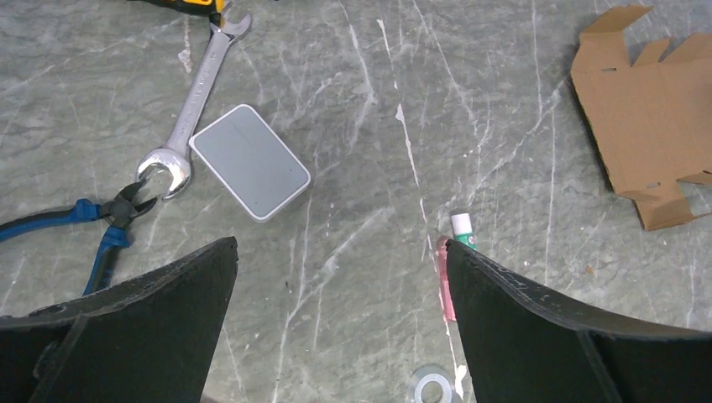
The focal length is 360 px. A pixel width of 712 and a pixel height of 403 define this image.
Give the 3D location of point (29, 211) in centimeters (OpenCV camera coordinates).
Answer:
(-28.3, 0.7, 31.2)

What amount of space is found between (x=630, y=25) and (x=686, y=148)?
20.4 centimetres

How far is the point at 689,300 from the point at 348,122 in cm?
50.2

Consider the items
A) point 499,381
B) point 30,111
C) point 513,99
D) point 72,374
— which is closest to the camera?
point 72,374

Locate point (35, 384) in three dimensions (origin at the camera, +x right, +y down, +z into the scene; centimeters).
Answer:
(-5.2, 2.9, 5.8)

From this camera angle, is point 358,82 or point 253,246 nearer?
point 253,246

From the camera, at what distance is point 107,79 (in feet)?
1.147

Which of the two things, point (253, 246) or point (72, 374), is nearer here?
point (72, 374)

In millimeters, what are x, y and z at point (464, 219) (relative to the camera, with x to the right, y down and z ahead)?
(119, 17, 394)

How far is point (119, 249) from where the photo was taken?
322 millimetres

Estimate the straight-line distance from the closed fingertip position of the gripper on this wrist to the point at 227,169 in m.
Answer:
0.226

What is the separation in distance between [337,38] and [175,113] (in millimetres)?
199

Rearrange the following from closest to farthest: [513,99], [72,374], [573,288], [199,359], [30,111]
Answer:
[72,374] < [199,359] < [30,111] < [573,288] < [513,99]

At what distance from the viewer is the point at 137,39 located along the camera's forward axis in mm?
364

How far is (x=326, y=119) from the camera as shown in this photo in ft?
1.304

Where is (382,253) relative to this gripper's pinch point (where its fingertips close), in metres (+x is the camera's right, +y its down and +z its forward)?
(0.035, 0.034, 0.233)

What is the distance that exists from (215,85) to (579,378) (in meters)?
0.395

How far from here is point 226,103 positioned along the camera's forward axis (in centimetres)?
37.4

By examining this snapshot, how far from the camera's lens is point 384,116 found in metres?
0.416

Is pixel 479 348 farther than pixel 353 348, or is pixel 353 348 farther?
pixel 353 348

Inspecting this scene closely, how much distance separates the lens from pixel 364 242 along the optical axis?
0.380 meters

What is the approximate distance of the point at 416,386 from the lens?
362 millimetres

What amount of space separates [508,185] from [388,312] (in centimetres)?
21.3

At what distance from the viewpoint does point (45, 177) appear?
320 mm

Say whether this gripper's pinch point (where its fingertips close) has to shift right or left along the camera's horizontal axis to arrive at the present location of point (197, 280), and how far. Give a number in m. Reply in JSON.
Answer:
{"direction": "left", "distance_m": 0.043}

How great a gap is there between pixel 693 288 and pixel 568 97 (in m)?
0.303

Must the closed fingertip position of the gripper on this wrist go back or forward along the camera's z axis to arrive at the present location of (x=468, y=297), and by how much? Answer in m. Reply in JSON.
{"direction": "back", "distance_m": 0.029}
